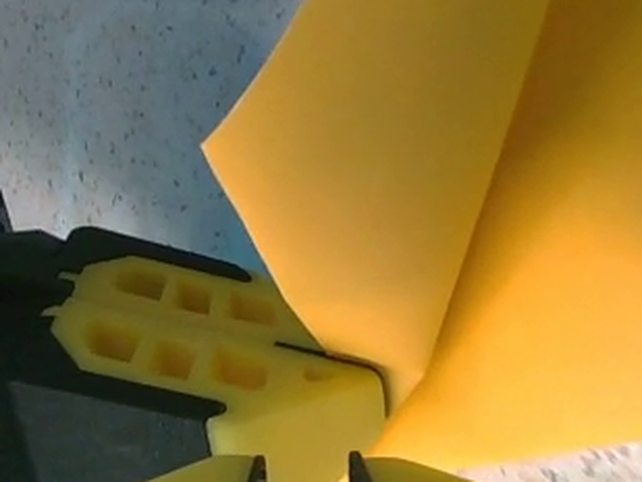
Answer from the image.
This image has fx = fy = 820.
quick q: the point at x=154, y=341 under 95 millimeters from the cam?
no
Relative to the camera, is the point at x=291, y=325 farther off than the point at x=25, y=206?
no
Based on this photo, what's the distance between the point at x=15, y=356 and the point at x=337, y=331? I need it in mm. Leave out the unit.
56
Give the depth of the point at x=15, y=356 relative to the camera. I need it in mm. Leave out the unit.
138
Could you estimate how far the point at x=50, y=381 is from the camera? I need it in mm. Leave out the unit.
133
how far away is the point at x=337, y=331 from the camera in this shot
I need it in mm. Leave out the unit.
146
